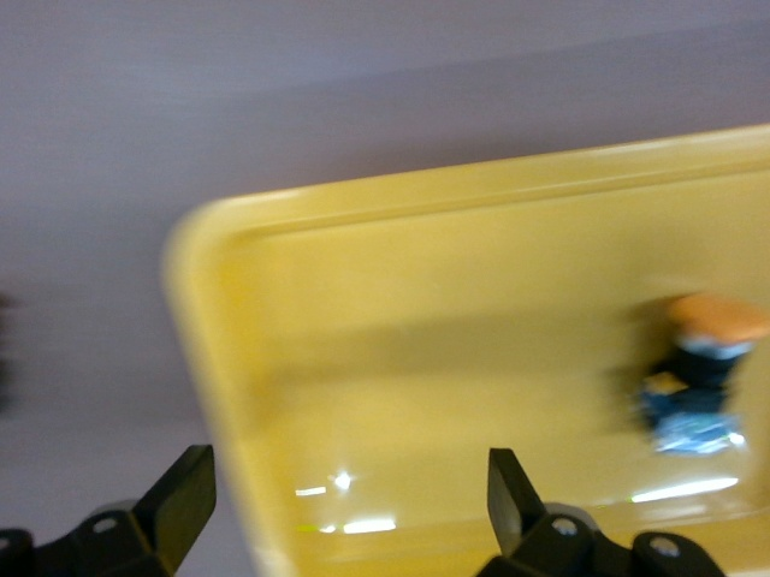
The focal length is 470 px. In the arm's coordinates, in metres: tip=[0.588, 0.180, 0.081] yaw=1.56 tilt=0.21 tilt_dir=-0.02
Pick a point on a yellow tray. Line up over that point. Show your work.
Yellow tray: at (383, 329)
Spot straight below the gripper: (366, 349)
Offset right in the image ≈ 0.010 m
Offset up in the image ≈ 0.011 m
Image right, in the arm's axes = (cos(yaw), sin(yaw)) = (cos(1.56), sin(1.56)) = (0.011, 1.000)
Image up, in the arm's axes = (-sin(yaw), cos(yaw)) = (-1.000, 0.011)
Move = offset right * image right + offset up * image up = 0.010 * (0.011, 1.000) + 0.011 * (-1.000, 0.011) = (-0.011, 0.010) m
Goal = tip + move = (0.588, 0.180) + (-0.011, 0.010) = (0.577, 0.190) m
Length of the move = sqrt((-0.011)^2 + 0.010^2) = 0.015 m
Lined up to begin with (within 0.02 m)? 0.015 < 0.02, so yes
